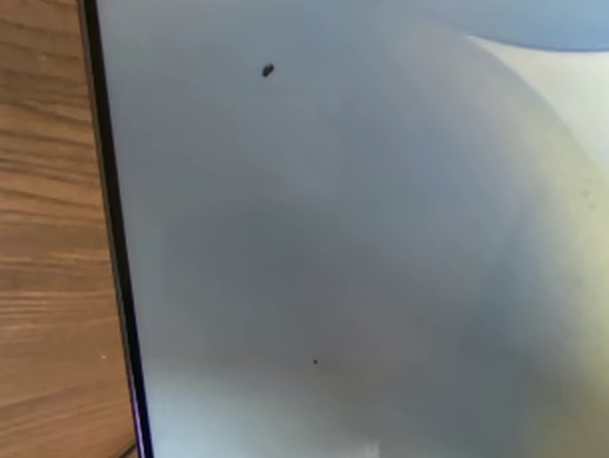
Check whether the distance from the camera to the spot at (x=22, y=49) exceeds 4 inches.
Yes.

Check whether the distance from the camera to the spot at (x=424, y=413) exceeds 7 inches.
No.

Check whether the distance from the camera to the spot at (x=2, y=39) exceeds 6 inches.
Yes.

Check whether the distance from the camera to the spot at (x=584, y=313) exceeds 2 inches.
Yes.

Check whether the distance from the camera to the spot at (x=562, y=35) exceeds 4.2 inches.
No.

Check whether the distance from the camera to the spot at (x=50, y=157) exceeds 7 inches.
Yes.

